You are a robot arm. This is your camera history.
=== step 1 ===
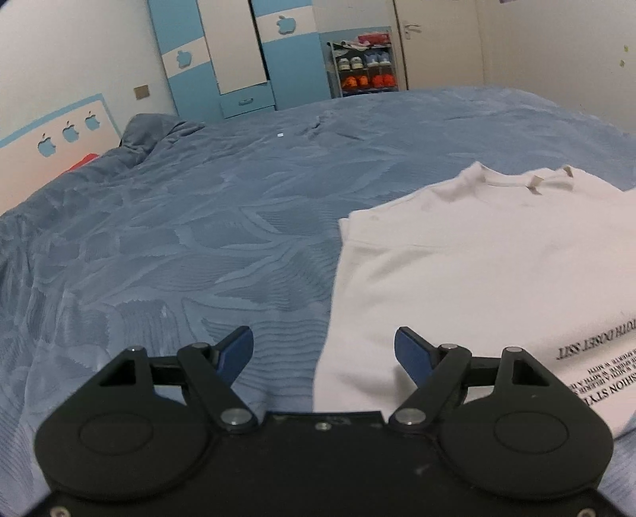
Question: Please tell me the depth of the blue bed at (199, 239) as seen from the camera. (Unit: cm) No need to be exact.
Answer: 44 centimeters

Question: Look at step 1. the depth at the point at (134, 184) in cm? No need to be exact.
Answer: 79 centimeters

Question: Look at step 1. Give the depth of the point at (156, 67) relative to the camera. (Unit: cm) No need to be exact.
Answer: 157 centimeters

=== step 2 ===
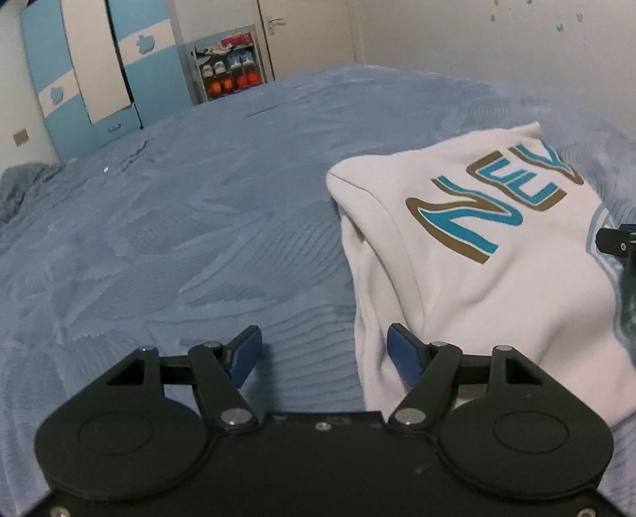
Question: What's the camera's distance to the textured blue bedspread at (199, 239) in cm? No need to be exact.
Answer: 32 centimeters

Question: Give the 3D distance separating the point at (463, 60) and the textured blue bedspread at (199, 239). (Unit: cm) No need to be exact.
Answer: 176 centimeters

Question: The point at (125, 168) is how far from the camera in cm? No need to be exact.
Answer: 67 centimeters

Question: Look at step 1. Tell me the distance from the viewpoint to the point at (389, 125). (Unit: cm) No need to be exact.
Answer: 75 centimeters

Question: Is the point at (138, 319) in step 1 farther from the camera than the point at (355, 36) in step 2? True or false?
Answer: false

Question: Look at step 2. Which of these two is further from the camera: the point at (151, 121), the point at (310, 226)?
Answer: the point at (151, 121)

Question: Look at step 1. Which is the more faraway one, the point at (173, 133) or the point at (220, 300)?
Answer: the point at (173, 133)

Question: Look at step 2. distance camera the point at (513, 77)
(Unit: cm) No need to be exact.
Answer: 105 centimeters

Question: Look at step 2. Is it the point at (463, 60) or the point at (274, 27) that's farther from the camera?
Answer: the point at (274, 27)

